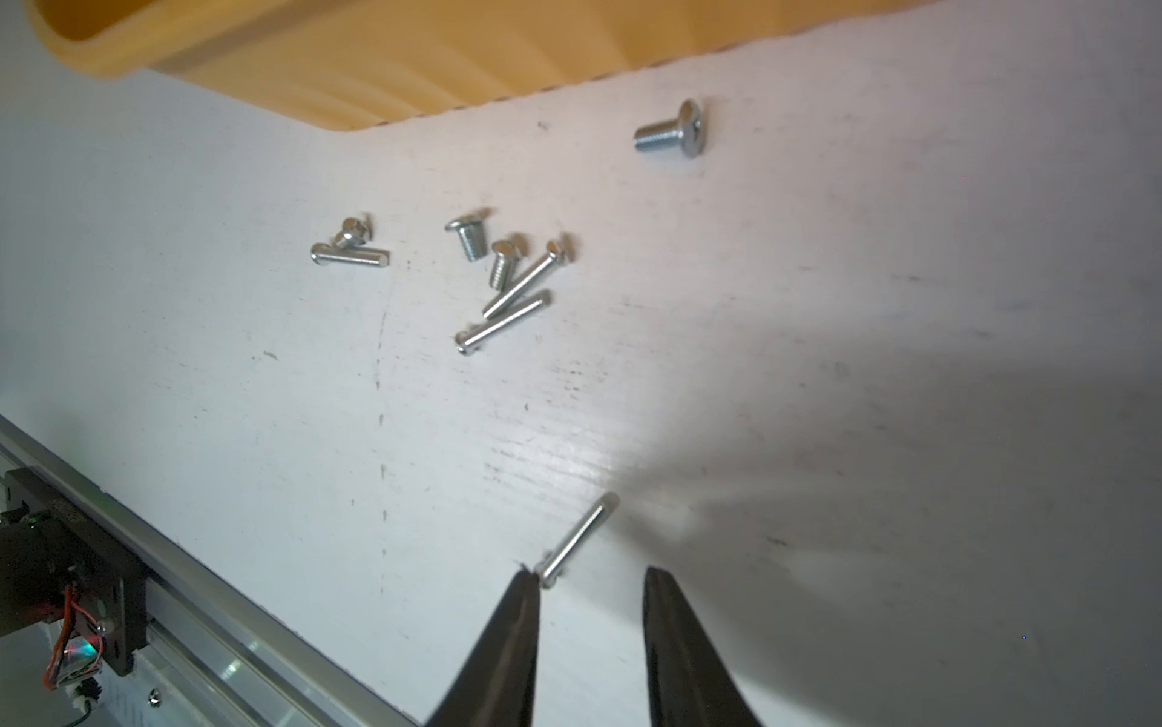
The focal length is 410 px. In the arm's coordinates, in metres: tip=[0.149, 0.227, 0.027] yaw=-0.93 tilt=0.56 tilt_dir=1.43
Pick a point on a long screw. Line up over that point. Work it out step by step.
Long screw: at (577, 540)
Where the gripper would land: (618, 543)
Error right in the picture ≈ -0.013 m
Error up in the picture ≈ -0.001 m
Picture right, in the arm's axes = (cos(yaw), sin(yaw)) = (cos(-0.93), sin(-0.93)) = (0.598, -0.802)
Picture up, in the arm's axes = (-sin(yaw), cos(yaw)) = (0.802, 0.598)
Move = error right · picture right + error up · picture up = -0.013 · (0.598, -0.802) + (-0.001) · (0.802, 0.598) = (-0.009, 0.010) m
Goal = tip + move = (0.149, 0.227) + (-0.009, 0.010) = (0.140, 0.237) m
Length of the move = √((-0.009)² + 0.010²) = 0.013 m
Lined up to begin with (within 0.02 m)? 0.013 < 0.02, so yes
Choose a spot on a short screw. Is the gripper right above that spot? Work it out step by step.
Short screw: at (672, 129)
Where the gripper would land: (618, 543)
Error right in the picture ≈ 0.014 m
Error up in the picture ≈ 0.103 m
Picture right, in the arm's axes = (cos(yaw), sin(yaw)) = (cos(-0.93), sin(-0.93)) = (0.598, -0.802)
Picture up, in the arm's axes = (-sin(yaw), cos(yaw)) = (0.802, 0.598)
Move = error right · picture right + error up · picture up = 0.014 · (0.598, -0.802) + 0.103 · (0.802, 0.598) = (0.091, 0.050) m
Goal = tip + move = (0.149, 0.227) + (0.091, 0.050) = (0.240, 0.277) m
Length of the move = √(0.091² + 0.050²) = 0.104 m
Lined up (within 0.02 m)? 0.104 ≥ 0.02, so no
